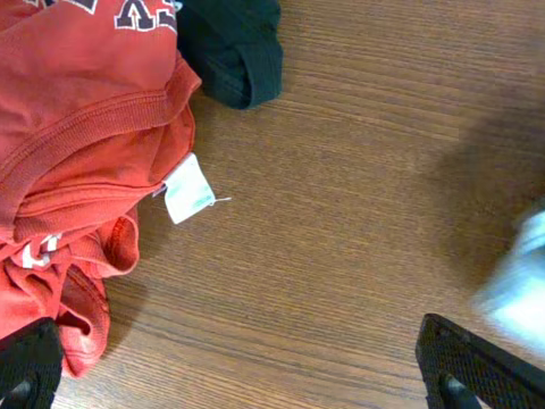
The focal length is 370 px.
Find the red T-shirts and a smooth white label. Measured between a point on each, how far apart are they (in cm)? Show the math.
Red T-shirts: at (26, 125), depth ≈ 19.1 cm
Smooth white label: at (186, 189), depth ≈ 24.5 cm
Offset in the image plane ≈ 8.2 cm
Depth offset = 24.5 − 19.1 = 5.4 cm
Distance = √(offset in the image plane² + depth offset²) = √(8.2² + 5.4²) = 9.8 cm
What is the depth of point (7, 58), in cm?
18.7
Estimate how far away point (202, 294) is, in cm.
23.9
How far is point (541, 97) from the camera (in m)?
0.22
